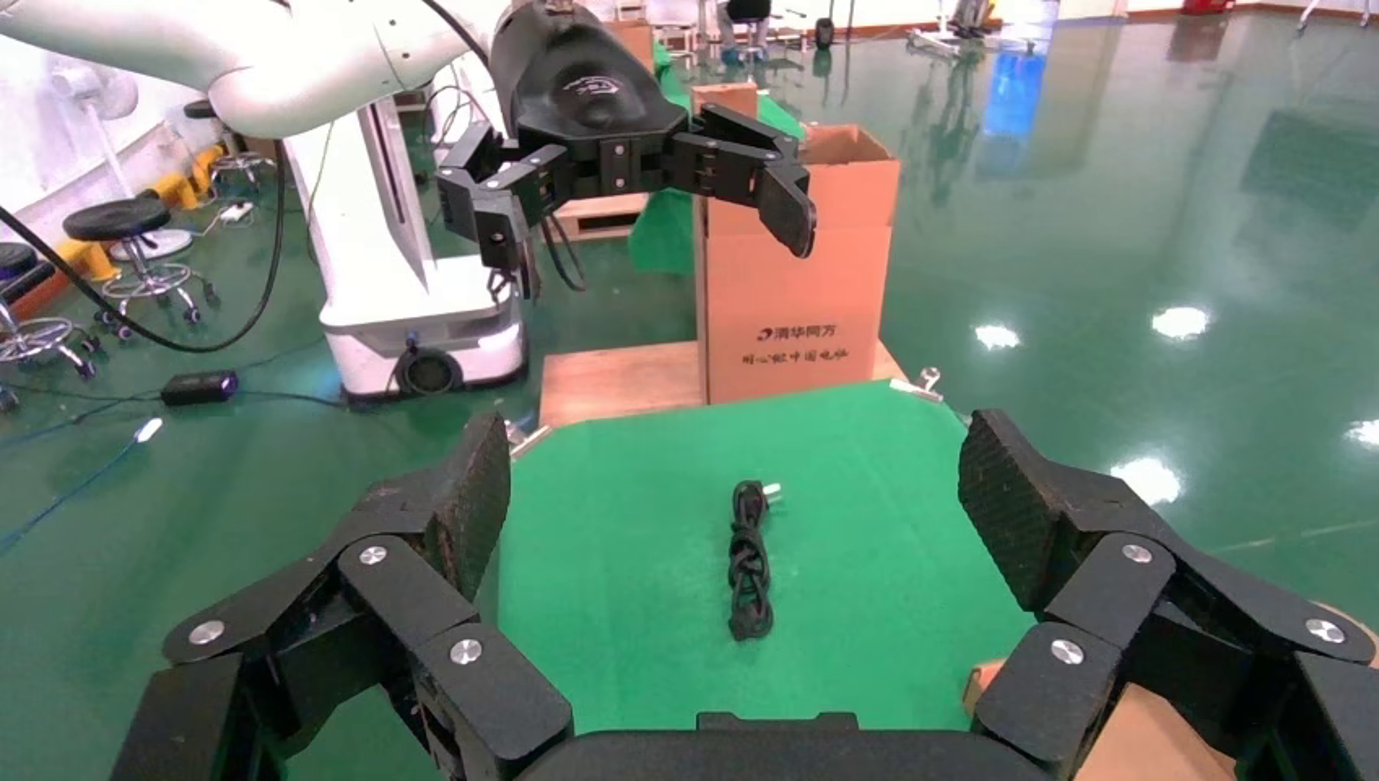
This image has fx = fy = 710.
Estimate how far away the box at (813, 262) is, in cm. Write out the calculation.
Physical size ≈ 41.6 cm
Endpoints: (696, 266), (886, 261)
Size in pixels = √((886 - 696)² + (266 - 261)²) = 190 px
Depth = focal length · physical size / size in pixels = 710 · 41.6 / 190 = 155.5 cm
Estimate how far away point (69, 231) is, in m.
2.623
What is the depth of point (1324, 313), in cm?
222.2
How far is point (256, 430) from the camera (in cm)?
214.7
